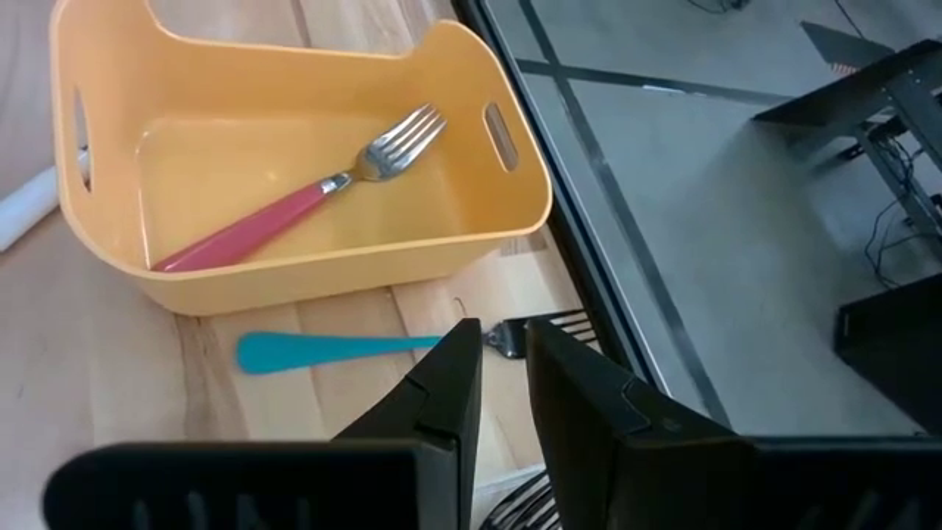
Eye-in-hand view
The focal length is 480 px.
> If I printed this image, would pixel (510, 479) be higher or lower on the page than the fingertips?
Lower.
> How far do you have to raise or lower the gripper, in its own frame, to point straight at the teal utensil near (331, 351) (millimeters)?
down 72
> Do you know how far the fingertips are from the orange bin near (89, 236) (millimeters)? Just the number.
144
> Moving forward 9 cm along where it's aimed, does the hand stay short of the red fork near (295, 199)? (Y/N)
Y.
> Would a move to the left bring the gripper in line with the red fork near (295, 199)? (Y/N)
Y.
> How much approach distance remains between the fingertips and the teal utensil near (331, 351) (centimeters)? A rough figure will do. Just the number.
12
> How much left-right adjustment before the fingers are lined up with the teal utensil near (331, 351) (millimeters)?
left 81
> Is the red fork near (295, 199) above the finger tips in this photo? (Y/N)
Y.
